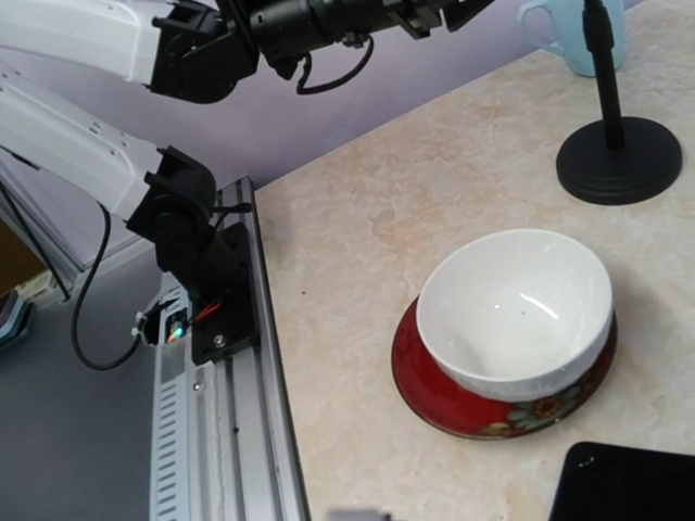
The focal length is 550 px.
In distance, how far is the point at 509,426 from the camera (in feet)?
1.073

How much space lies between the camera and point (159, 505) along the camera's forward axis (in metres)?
0.408

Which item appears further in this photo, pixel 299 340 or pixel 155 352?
pixel 155 352

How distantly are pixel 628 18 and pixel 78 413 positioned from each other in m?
0.807

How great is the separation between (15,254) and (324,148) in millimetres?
489

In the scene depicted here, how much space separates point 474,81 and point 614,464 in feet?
1.703

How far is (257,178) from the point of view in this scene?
0.754m

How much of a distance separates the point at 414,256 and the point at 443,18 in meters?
0.205

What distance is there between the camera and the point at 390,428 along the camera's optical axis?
0.379m

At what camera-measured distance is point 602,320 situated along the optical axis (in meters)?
0.286

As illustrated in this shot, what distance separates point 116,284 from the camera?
689mm

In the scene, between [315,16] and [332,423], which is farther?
[332,423]

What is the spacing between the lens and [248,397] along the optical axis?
0.453 meters

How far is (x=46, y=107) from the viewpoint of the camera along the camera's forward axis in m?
0.418

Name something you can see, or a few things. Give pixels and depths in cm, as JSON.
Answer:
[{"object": "red plate", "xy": [434, 391], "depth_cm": 36.3}, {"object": "phone", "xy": [624, 482], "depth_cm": 27.8}]

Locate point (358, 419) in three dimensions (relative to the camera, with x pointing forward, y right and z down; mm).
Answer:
(395, 12, 116)

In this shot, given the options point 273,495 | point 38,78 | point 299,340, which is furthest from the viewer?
point 38,78

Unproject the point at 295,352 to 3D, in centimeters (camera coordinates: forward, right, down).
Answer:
(47.2, -4.0, 7.8)
